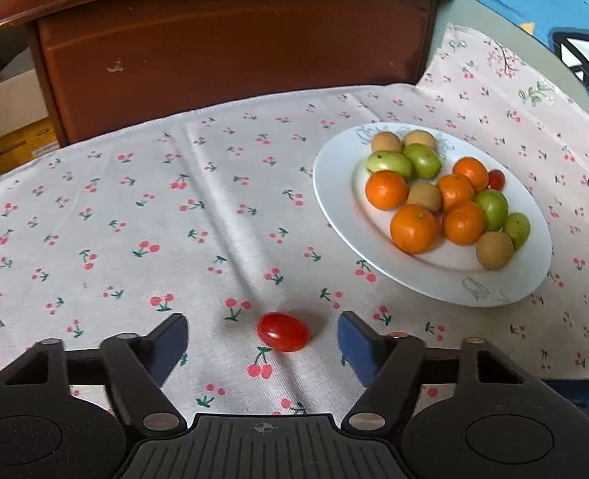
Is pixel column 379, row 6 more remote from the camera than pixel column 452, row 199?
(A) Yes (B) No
(A) Yes
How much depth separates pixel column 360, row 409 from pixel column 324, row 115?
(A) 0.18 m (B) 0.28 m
(B) 0.28 m
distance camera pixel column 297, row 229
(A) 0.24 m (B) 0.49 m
(A) 0.24 m
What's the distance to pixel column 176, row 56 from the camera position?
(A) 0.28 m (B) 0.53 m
(A) 0.28 m
